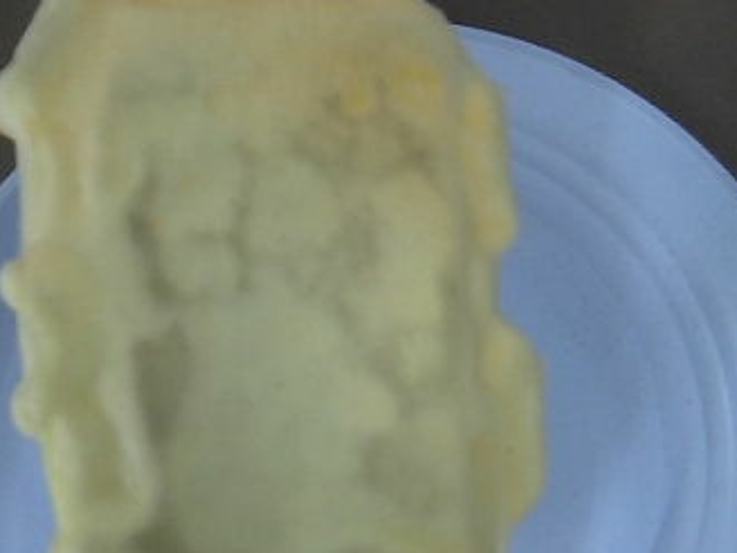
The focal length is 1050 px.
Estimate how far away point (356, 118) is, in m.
0.122
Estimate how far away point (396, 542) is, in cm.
12.1
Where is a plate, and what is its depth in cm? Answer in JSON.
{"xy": [686, 473], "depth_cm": 23.8}
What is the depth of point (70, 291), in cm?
12.0
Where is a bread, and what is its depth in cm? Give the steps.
Position in the image: (270, 430)
Opposite edges: (40, 445), (540, 384)
Size in pixels = sqrt((540 - 40)**2 + (445 - 384)**2) = 504 px
Actual size ~ 6.2 cm
Distance = focal length * actual size / size in pixels = 1050 * 6.2 / 504 = 12.9 cm
